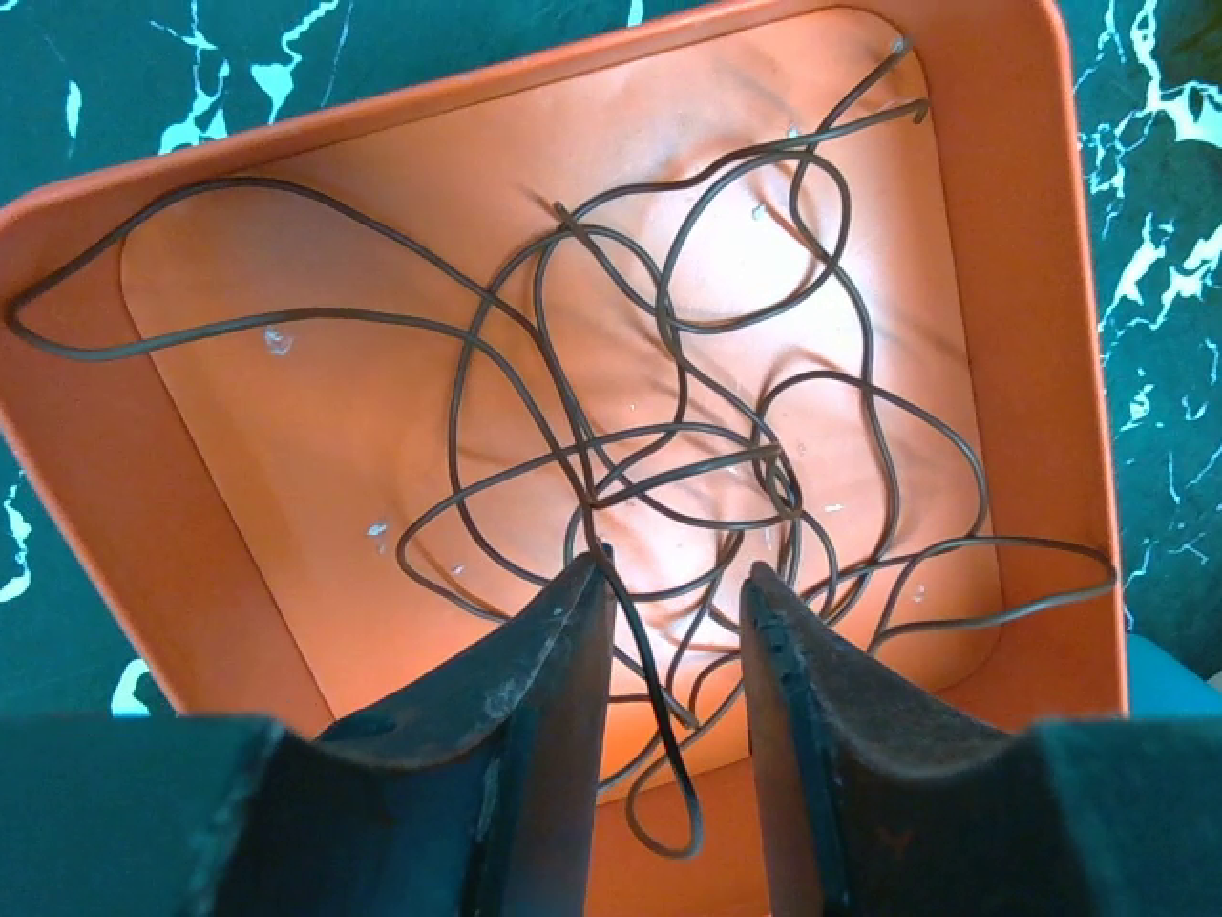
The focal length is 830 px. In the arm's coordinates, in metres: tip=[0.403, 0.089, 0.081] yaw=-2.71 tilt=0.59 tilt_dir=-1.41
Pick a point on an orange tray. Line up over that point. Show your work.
Orange tray: at (235, 457)
Going straight down, the gripper lands at: (631, 467)
Gap right in the image ~ -0.092 m
Gap up in the image ~ 0.007 m
Image right, in the arm's axes = (cos(yaw), sin(yaw)) = (cos(-2.71), sin(-2.71)) = (-0.908, -0.418)
Image up, in the arm's axes = (-sin(yaw), cos(yaw)) = (0.418, -0.908)
Move = gap right * image right + gap up * image up = -0.092 * (-0.908, -0.418) + 0.007 * (0.418, -0.908) = (0.086, 0.032) m
Goal = tip + move = (0.403, 0.089) + (0.086, 0.032) = (0.489, 0.121) m
Distance to move = sqrt(0.086**2 + 0.032**2) = 0.092 m
Already lined up (within 0.02 m)? 0.092 >= 0.02, so no
